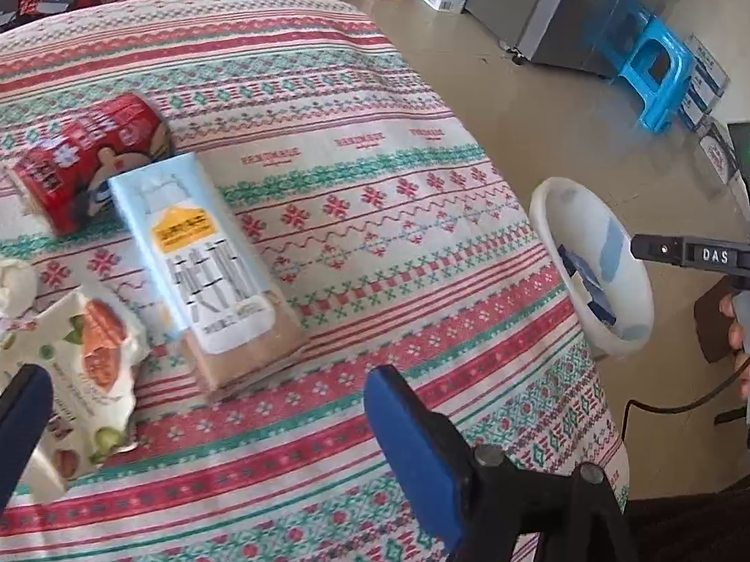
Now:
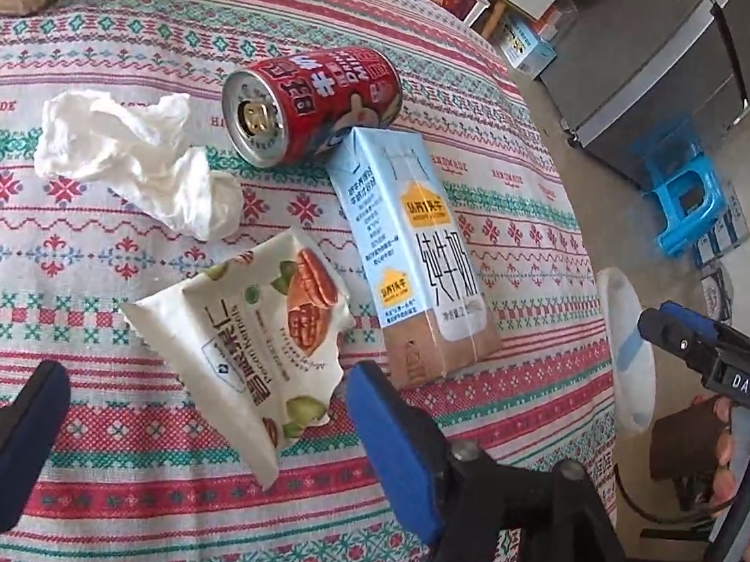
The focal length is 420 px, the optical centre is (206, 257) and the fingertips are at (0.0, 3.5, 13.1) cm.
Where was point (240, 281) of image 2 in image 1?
[32, 344]
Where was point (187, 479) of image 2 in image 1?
[30, 504]
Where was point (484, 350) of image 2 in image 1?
[271, 354]
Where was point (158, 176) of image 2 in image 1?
out of view
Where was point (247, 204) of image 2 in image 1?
[51, 275]
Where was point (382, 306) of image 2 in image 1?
[170, 331]
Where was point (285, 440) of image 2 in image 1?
[90, 467]
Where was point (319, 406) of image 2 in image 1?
[118, 434]
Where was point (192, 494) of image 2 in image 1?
[36, 516]
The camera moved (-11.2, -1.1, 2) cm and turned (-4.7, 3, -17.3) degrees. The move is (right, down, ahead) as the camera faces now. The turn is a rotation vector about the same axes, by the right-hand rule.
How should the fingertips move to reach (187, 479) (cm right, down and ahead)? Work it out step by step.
Match in image 1: (30, 504)
Lens distortion: too large to triangulate
Depth: about 14.0 cm
Right of the camera: about -0.7 cm
Down from the camera: about 8.2 cm
Offset = (right, down, depth) - fingertips = (-0.7, 8.2, 14.0) - (0.0, 3.5, 13.1) = (-0.7, 4.7, 0.9) cm
Would closing now pinch that exact spot? no
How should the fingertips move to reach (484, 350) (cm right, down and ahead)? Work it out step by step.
Match in image 1: (271, 354)
Lens distortion: too large to triangulate
Depth: about 15.0 cm
Right of the camera: about 12.1 cm
Down from the camera: about 4.0 cm
Offset = (right, down, depth) - fingertips = (12.1, 4.0, 15.0) - (0.0, 3.5, 13.1) = (12.1, 0.5, 1.9) cm
Would closing now pinch that exact spot? no
